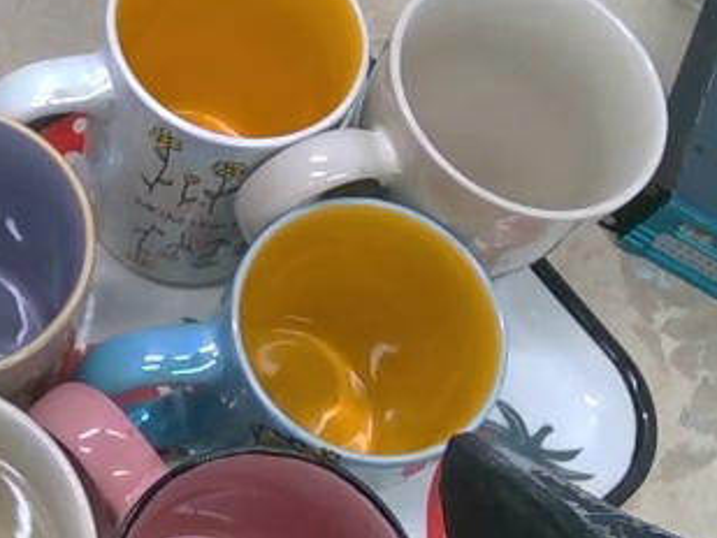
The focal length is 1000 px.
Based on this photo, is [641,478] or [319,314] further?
[641,478]

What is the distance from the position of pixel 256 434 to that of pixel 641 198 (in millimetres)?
248

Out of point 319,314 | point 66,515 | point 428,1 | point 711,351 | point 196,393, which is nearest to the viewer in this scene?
point 66,515

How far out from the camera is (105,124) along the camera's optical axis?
329mm

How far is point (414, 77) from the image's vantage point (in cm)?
35.6

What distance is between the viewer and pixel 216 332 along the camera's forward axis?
293 mm

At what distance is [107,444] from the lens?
0.267m

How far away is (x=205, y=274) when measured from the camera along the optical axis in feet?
1.302

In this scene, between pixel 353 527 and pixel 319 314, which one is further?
pixel 319 314

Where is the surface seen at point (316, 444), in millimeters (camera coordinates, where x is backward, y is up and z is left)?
(-278, -49, 12)

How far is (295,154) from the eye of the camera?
0.306 m

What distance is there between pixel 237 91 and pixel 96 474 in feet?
0.584

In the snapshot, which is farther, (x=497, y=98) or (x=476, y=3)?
(x=497, y=98)

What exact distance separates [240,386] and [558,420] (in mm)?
195

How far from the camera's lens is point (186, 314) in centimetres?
40.4

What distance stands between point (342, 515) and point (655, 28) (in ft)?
1.232

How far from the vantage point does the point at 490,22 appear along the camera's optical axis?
0.351m

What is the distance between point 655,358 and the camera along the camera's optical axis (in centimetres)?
47.4

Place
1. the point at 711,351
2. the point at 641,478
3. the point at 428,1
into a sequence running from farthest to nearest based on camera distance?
the point at 711,351
the point at 641,478
the point at 428,1

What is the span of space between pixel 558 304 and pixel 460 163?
0.095m

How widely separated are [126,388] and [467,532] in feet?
0.570

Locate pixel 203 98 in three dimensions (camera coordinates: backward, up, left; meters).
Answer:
(-0.393, 0.068, 0.063)

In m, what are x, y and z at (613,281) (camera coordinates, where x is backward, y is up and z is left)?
(-0.484, -0.006, -0.114)
